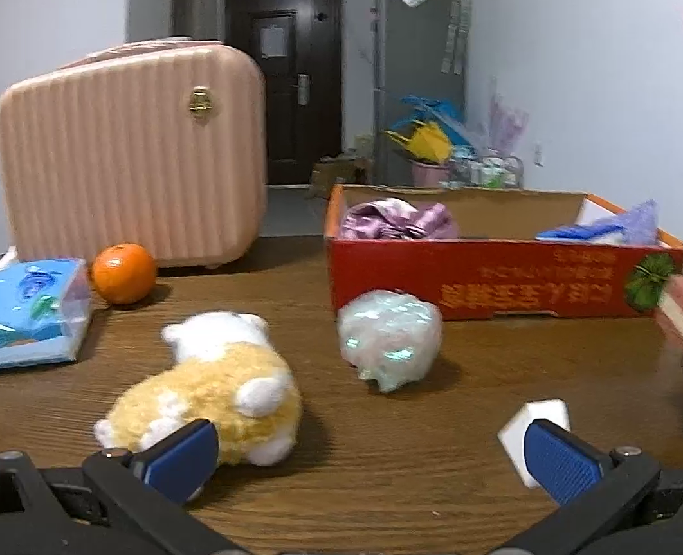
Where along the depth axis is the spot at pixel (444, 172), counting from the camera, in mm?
About 2406 mm from the camera.

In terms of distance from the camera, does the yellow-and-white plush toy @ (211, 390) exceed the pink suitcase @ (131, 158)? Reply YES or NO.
NO

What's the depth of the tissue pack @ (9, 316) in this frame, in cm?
Roughly 30.3 cm.

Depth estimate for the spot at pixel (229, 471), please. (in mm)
It's 231 mm away.

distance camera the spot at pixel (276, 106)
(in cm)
Estimated at 449.6 cm.

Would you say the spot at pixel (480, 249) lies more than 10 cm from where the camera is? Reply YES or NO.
YES

